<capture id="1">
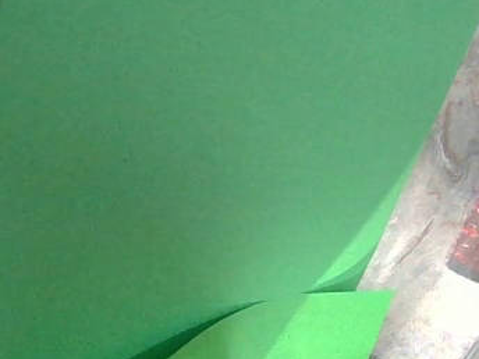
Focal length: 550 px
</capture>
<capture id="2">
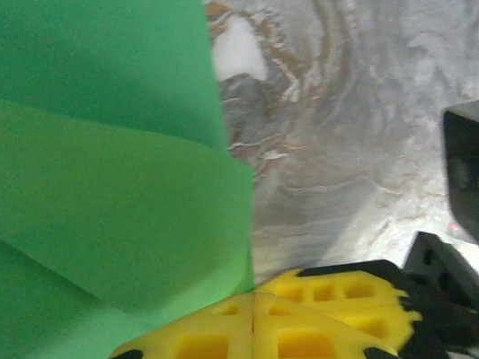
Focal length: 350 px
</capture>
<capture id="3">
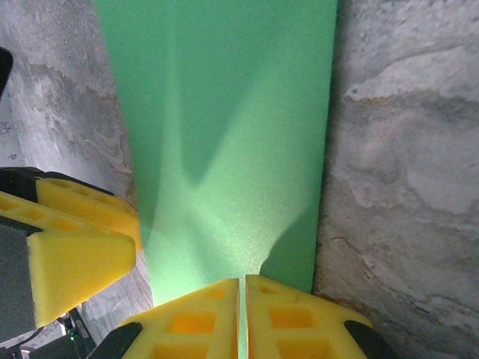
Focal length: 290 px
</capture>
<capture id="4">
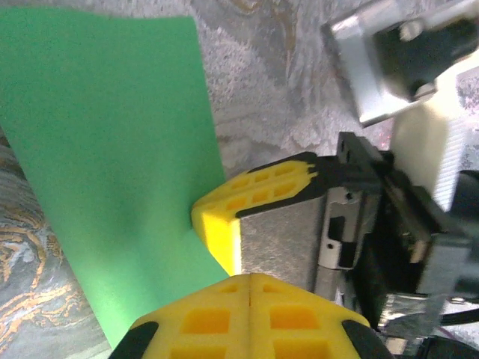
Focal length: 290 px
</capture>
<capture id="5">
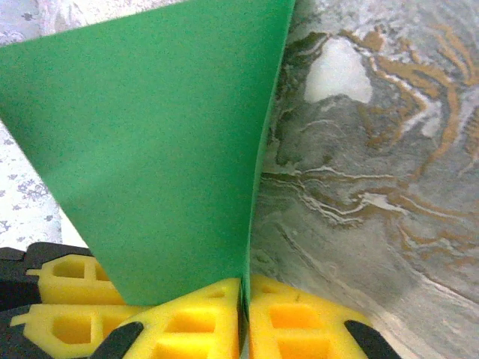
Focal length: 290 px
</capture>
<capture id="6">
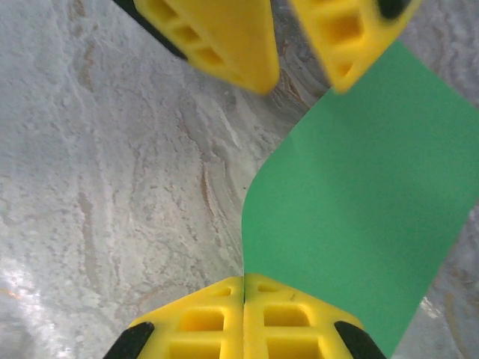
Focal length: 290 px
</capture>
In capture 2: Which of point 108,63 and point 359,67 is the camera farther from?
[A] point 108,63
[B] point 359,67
B
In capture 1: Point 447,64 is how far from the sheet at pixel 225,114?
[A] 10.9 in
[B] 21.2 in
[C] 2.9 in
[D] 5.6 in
C
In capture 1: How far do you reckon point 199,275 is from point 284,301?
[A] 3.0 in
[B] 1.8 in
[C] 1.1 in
C
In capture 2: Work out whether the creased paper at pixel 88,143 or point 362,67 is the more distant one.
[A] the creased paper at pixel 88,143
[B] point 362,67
B
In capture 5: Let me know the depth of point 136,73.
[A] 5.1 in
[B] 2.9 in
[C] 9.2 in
B
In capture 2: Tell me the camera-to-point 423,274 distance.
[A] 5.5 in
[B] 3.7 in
A
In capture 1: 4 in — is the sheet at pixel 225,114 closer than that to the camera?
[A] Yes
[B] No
A
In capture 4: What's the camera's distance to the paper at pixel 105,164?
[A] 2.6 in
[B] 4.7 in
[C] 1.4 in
B
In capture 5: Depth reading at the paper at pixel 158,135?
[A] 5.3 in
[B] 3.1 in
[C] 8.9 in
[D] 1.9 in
B
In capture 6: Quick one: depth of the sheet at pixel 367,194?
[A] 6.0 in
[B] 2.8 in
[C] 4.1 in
A
